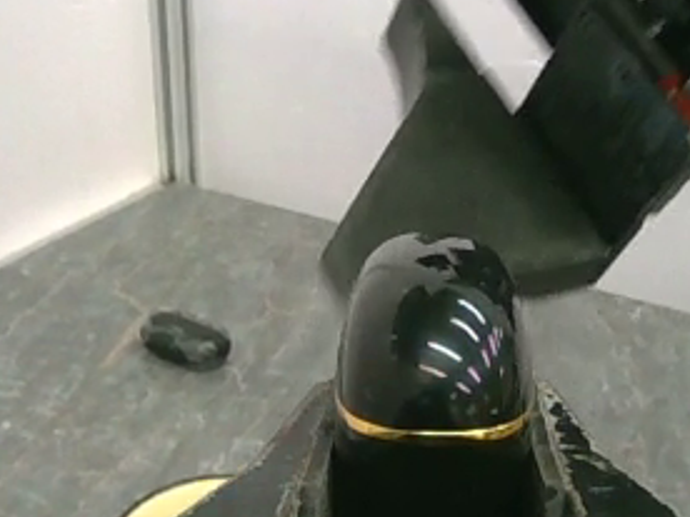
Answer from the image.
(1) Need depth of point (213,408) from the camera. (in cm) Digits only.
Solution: 64.0
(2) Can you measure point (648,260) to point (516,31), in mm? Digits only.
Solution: 223
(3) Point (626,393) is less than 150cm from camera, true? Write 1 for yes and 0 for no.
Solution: 1
